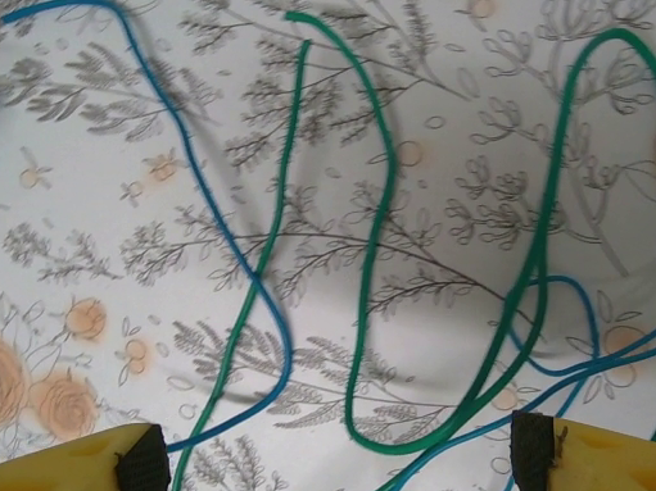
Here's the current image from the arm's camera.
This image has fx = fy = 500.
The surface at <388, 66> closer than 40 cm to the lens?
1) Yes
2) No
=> 1
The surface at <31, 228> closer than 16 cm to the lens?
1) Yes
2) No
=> 2
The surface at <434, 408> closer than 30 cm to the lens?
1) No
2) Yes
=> 2
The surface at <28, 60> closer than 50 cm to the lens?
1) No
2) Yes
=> 2
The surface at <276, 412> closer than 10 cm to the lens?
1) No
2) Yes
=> 1
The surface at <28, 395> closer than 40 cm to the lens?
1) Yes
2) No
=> 1
